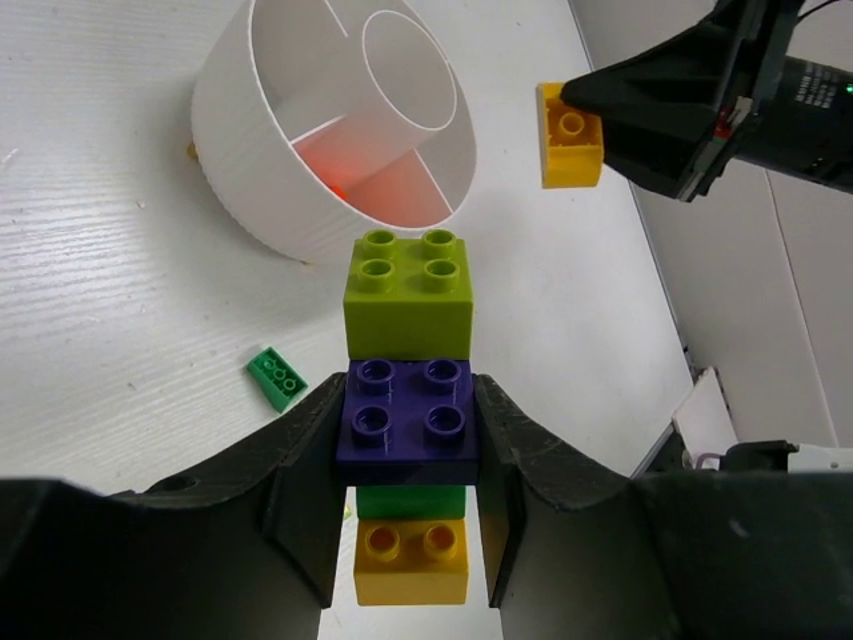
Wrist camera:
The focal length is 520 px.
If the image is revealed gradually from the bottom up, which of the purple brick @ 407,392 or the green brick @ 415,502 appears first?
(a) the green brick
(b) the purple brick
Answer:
(a) the green brick
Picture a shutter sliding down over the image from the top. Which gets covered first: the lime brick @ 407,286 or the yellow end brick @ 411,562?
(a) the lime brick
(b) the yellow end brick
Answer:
(a) the lime brick
